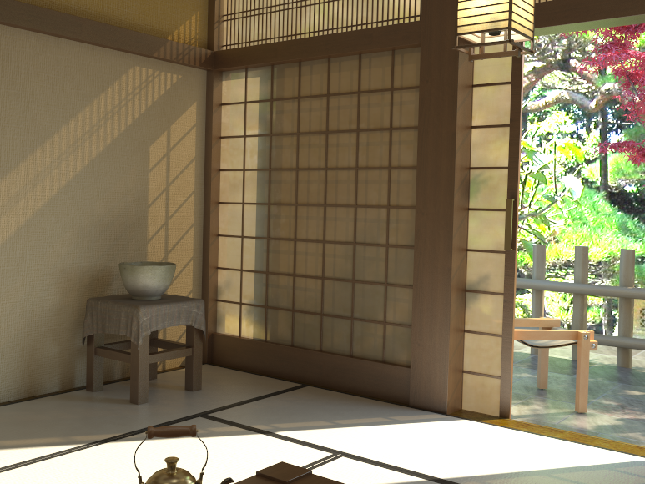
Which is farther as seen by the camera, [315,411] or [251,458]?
[315,411]

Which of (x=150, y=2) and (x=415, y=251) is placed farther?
(x=150, y=2)

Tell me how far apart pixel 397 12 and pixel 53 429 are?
3.18 meters

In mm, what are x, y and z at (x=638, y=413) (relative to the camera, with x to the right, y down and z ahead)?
(2114, 1145, 4965)

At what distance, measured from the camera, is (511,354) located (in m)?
4.37

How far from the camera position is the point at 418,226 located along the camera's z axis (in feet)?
14.8

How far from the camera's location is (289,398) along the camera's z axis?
15.3ft

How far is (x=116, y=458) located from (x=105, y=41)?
269 cm

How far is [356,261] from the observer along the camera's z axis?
491cm

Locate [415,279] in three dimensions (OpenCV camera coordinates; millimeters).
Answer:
(568, 227, 4537)

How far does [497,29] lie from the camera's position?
8.67 ft

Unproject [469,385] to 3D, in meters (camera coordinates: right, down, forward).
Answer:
(0.90, 0.88, 4.56)

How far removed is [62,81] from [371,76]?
196 cm

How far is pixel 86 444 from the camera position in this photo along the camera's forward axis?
3.68 meters

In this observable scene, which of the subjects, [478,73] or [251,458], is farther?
[478,73]

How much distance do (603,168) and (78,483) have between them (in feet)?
27.4

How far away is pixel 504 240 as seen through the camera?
4396 millimetres

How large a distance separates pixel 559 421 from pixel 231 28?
3.61m

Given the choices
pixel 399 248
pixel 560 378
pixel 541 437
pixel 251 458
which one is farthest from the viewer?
pixel 560 378

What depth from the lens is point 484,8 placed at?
8.78 ft

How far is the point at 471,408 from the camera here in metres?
4.55

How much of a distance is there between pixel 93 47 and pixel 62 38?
23cm

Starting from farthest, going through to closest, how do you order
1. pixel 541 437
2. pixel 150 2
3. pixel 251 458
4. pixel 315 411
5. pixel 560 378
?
pixel 560 378, pixel 150 2, pixel 315 411, pixel 541 437, pixel 251 458
